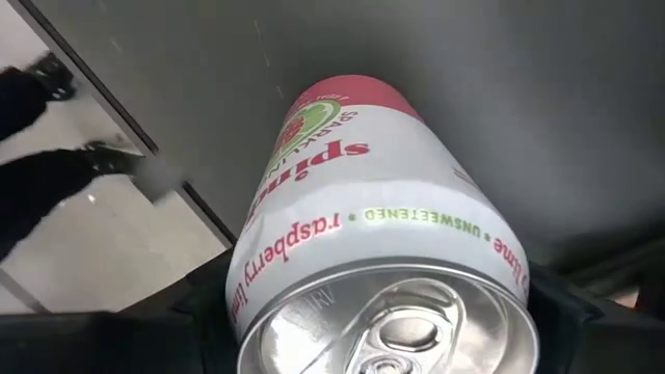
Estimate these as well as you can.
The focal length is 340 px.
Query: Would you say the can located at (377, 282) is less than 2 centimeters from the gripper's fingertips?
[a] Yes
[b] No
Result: [b]
